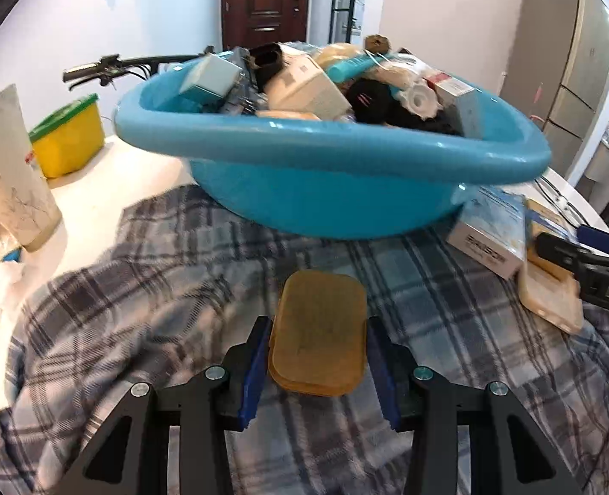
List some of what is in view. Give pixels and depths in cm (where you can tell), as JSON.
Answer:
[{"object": "white bag", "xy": [7, 171]}, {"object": "blue RAISON box", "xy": [490, 235], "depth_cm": 14.1}, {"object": "blue plastic basin", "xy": [319, 197], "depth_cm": 11.9}, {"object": "plaid shirt", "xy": [148, 291], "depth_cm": 14.0}, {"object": "green lid", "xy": [64, 117]}, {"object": "bicycle handlebar", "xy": [104, 66]}]

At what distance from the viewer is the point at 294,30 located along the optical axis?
8.876 feet

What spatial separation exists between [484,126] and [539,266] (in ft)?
0.45

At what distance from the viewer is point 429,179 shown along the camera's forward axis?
0.07 meters

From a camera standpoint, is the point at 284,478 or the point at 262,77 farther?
the point at 262,77

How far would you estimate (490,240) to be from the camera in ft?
0.46

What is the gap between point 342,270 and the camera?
15.9 centimetres

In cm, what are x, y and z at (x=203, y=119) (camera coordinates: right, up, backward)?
(-3.4, 4.2, -7.4)

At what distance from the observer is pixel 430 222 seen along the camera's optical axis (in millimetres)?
155

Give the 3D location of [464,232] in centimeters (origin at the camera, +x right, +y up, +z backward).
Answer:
(10.6, 1.1, -15.1)

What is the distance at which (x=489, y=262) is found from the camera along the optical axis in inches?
5.80

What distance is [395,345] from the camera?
0.294ft

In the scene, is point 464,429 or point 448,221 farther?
point 448,221

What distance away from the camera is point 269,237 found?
0.17m

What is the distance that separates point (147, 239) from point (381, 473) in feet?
0.66

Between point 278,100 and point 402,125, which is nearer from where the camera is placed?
point 278,100

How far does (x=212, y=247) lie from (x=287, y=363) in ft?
0.31
